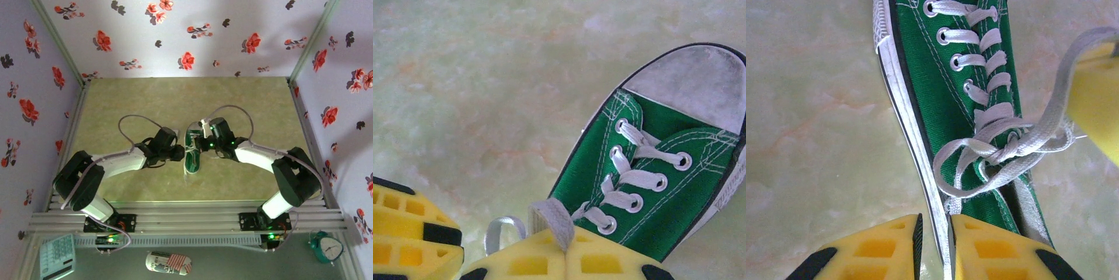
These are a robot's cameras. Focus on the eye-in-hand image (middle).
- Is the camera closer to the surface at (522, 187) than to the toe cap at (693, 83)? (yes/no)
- No
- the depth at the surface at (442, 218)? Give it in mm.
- 143 millimeters
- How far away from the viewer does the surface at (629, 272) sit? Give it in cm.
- 6.1 centimeters
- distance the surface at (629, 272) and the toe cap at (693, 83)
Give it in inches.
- 4.5 inches
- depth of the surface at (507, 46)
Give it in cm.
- 26.4 centimeters
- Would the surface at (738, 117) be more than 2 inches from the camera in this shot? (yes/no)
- Yes
